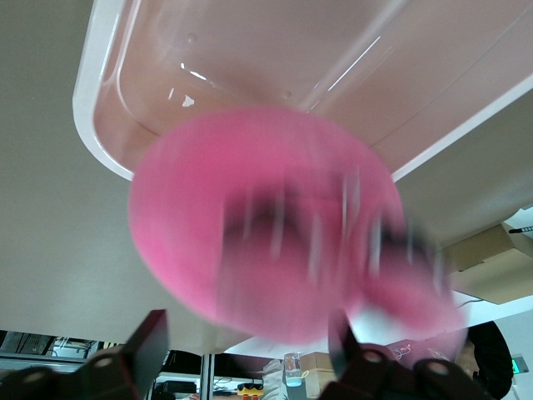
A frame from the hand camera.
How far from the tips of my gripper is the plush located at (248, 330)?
0.6 centimeters

